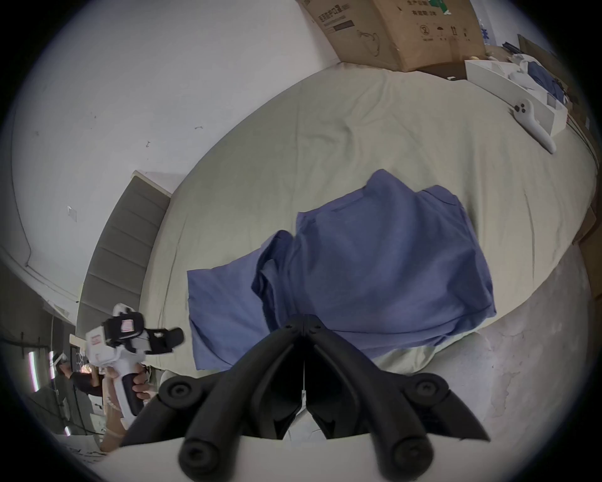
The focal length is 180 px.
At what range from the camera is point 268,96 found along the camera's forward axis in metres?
0.80

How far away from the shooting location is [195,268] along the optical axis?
0.39 m

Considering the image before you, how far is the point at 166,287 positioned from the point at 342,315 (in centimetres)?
57.8

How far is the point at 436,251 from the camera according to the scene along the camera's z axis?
0.14 meters

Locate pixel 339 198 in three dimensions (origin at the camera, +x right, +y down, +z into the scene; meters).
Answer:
(0.053, -0.059, 0.241)

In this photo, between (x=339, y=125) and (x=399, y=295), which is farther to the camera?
(x=339, y=125)

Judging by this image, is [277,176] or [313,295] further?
[277,176]

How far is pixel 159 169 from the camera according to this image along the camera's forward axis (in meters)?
0.97

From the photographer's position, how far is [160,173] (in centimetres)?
99.8

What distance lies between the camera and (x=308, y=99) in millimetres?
499

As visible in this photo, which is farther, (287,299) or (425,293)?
(287,299)

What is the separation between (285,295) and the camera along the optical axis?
0.21m

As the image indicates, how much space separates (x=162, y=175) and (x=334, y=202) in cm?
140.2

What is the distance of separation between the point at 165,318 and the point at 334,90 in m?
0.88

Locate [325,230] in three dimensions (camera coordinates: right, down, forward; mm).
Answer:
(31, -14, 225)

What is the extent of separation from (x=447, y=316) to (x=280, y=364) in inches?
6.12

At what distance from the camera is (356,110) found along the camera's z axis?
0.33 meters

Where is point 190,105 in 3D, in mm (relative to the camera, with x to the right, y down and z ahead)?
(-647, -800, 712)

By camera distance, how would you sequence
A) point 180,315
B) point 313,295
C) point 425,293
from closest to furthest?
1. point 425,293
2. point 313,295
3. point 180,315

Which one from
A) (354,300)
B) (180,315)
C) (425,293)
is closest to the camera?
(425,293)

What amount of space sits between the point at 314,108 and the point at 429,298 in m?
0.54

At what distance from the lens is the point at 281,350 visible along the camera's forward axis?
68 millimetres

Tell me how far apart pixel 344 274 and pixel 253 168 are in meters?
0.37
